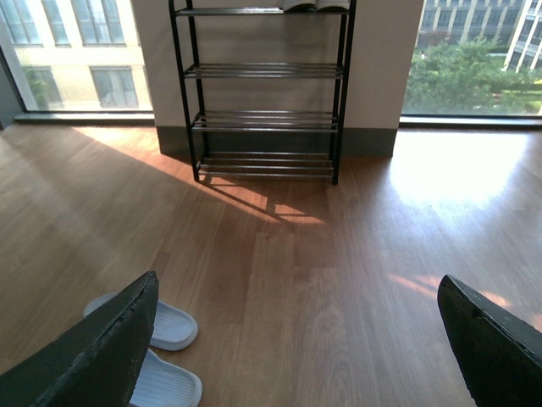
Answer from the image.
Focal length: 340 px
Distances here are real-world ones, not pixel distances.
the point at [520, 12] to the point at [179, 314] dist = 1737 mm
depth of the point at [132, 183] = 1170 mm
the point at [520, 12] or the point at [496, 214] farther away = the point at [520, 12]
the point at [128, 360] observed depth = 81 mm
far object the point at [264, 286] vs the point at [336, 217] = the point at [336, 217]
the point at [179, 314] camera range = 690 mm
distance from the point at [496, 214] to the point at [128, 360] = 1165 mm
